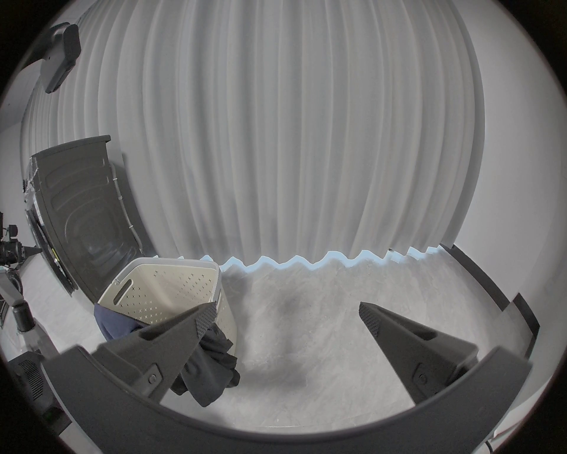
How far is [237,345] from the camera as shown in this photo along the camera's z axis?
50.7 centimetres

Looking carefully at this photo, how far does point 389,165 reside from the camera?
64.3 centimetres

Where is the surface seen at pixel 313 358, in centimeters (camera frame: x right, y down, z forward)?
(10.9, 49.2, 46.1)

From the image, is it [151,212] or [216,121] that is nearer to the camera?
[216,121]

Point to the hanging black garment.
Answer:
[209,363]

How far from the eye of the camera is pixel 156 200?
736 mm

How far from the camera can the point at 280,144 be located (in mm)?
587

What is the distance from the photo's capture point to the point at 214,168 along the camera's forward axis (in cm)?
66.9

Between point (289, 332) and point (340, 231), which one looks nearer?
point (289, 332)

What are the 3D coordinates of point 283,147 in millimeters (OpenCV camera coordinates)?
(1, -328, 599)

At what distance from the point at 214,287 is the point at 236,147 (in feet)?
1.739

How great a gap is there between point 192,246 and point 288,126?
84.7cm

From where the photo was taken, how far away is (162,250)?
2.758 feet

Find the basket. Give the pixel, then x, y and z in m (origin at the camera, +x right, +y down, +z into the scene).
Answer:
[160,284], at (-0.483, 0.224, 0.481)

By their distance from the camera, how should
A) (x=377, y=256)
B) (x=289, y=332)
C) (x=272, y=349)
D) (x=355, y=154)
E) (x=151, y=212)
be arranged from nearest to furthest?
(x=272, y=349) < (x=289, y=332) < (x=355, y=154) < (x=151, y=212) < (x=377, y=256)

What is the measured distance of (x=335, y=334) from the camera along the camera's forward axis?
541mm

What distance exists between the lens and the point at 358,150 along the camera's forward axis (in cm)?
61.6

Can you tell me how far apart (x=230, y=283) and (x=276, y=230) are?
391mm

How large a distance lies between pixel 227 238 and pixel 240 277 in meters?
0.237
